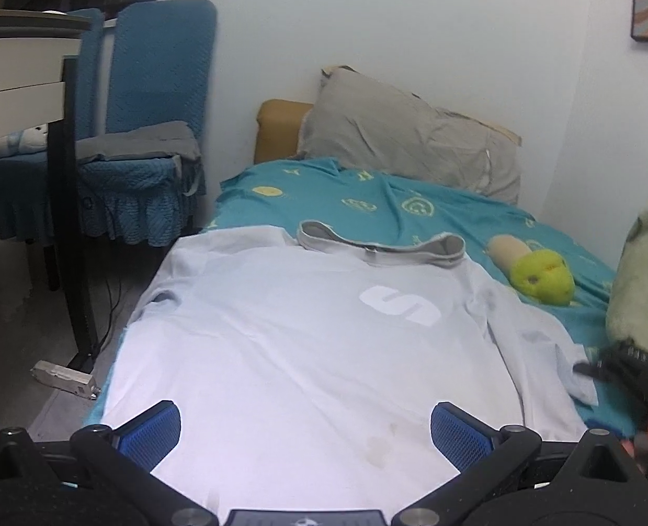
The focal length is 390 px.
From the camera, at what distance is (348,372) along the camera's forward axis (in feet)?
1.181

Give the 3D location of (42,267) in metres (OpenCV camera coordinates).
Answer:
(-1.083, -0.018, 1.226)

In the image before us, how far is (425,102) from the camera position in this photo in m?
1.228

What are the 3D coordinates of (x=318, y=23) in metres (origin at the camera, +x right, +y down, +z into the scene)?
(-0.011, -0.845, 1.184)

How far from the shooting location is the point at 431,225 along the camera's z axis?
856 mm

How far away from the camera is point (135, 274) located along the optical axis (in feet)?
4.101

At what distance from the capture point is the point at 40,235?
961mm

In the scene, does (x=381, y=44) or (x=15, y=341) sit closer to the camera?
(x=15, y=341)

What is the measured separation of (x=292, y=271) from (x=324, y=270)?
1.64 inches

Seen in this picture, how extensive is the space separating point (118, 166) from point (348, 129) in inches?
26.34

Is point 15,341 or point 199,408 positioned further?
point 15,341

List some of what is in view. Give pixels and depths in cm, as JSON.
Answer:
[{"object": "teal bedsheet", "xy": [559, 240], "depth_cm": 104.7}]

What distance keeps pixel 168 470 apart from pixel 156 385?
88 mm

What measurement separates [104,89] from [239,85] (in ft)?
1.782

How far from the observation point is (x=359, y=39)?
1208 millimetres

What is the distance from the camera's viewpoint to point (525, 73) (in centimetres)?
122.4

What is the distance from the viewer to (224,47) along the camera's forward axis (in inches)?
48.04

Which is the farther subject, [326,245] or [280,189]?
[280,189]
